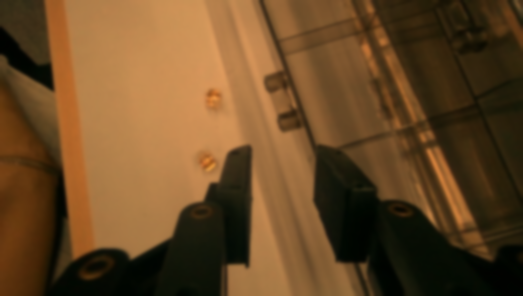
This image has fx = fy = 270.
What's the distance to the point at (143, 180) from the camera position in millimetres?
Approximately 187 millimetres.

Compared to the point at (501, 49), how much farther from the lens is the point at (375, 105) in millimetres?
By about 91 millimetres.

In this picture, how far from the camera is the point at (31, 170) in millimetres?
That's 212 millimetres.

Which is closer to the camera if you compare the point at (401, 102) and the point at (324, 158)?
It looks like the point at (324, 158) is nearer.

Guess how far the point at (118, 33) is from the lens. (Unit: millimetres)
Its depth is about 212 millimetres.

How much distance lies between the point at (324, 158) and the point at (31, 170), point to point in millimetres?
Looks like 238 millimetres.

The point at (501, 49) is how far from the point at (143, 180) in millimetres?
Approximately 208 millimetres.

